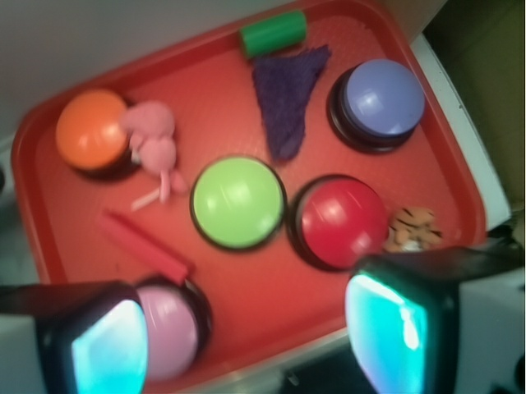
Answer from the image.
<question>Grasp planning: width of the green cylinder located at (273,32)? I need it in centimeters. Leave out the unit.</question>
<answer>3.0</answer>
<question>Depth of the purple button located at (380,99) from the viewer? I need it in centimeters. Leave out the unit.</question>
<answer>22.9</answer>
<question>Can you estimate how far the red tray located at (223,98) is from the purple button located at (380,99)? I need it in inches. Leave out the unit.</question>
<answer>5.8</answer>
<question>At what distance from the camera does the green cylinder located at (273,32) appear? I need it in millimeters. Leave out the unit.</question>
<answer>249</answer>
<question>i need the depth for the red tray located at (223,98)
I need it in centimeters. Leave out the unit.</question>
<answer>27.0</answer>
